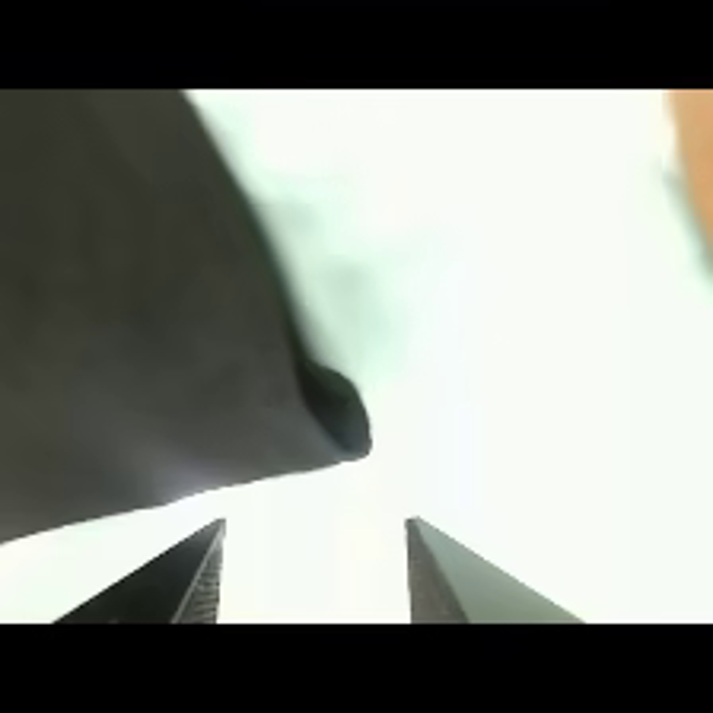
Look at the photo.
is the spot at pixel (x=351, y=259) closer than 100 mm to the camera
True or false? False.
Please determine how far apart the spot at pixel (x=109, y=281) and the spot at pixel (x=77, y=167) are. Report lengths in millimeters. About 32 mm.
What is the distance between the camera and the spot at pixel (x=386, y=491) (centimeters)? About 22.1 cm.
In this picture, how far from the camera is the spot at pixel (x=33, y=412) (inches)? About 9.6 in.
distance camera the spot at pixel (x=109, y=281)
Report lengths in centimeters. About 20.1 cm.
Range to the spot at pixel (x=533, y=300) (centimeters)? About 16.9 cm.
